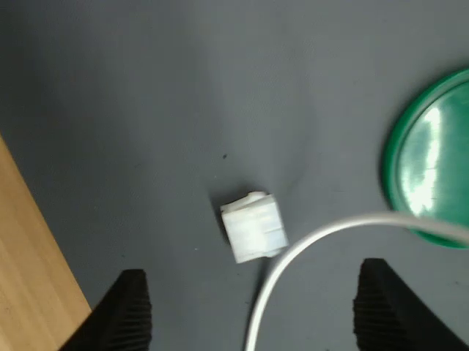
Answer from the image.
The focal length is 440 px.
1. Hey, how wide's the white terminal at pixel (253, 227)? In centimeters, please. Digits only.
2.4
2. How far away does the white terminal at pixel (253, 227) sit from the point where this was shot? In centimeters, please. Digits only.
18.9
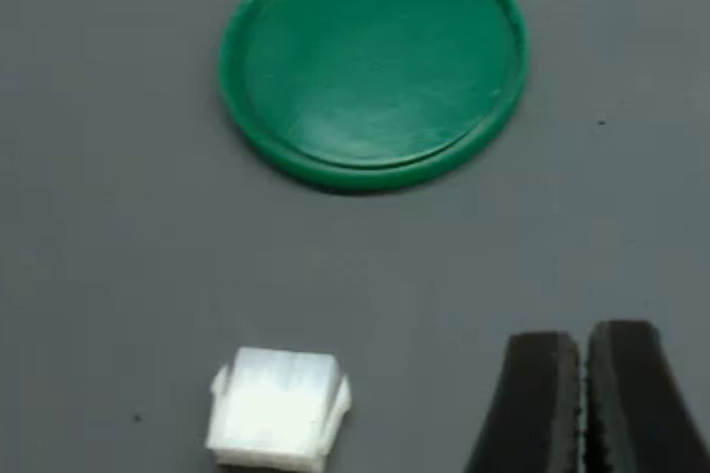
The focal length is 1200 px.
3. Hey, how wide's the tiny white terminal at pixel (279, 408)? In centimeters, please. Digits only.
2.9
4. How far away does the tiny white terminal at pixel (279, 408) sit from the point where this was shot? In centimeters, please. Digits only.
26.6
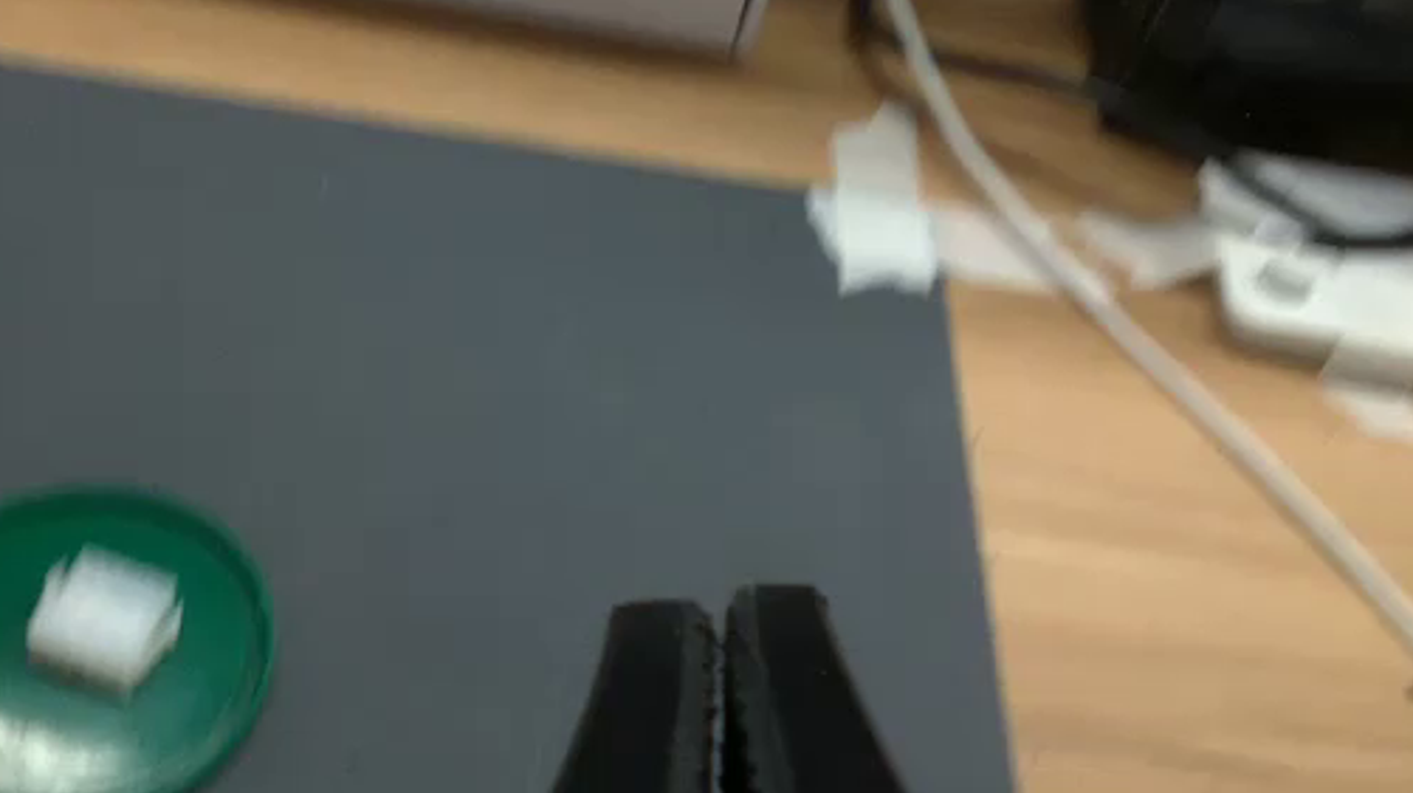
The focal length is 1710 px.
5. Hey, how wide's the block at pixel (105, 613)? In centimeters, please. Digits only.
3.2
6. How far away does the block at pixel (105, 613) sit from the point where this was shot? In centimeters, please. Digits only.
38.6
